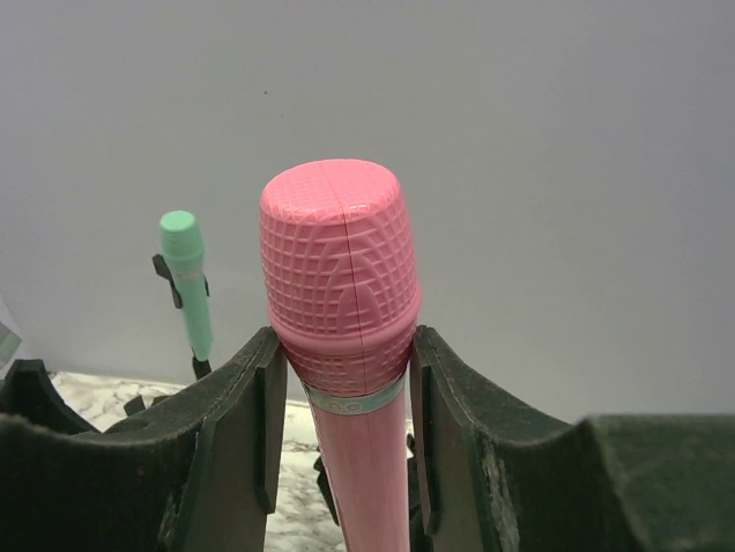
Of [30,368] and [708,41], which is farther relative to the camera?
[708,41]

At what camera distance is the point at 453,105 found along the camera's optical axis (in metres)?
0.490

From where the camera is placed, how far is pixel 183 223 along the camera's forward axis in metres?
0.474

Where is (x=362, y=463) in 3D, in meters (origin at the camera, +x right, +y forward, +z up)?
(-0.002, 0.155, -0.064)

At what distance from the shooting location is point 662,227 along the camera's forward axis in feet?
1.657

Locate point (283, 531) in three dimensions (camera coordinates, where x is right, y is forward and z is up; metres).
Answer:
(-0.109, 0.581, -0.331)

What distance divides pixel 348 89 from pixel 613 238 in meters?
0.349

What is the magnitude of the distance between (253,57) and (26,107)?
339 millimetres

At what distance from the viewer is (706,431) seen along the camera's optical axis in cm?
3.2

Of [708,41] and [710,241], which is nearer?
[708,41]

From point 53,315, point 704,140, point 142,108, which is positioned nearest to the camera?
point 704,140

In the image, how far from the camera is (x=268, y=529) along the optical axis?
22.98 inches

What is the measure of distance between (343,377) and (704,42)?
494mm

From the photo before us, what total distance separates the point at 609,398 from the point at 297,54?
611mm

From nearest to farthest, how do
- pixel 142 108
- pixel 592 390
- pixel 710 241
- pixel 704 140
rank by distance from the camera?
1. pixel 704 140
2. pixel 710 241
3. pixel 142 108
4. pixel 592 390

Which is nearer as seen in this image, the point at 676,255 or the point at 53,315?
the point at 676,255

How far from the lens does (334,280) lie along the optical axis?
0.349ft

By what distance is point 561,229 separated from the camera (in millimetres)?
533

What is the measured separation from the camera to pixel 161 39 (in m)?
0.518

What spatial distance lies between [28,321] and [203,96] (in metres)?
0.599

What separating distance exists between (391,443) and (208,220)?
55.0 centimetres

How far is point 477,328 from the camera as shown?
628 millimetres

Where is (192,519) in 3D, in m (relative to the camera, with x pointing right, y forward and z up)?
(-0.026, 0.066, -0.035)
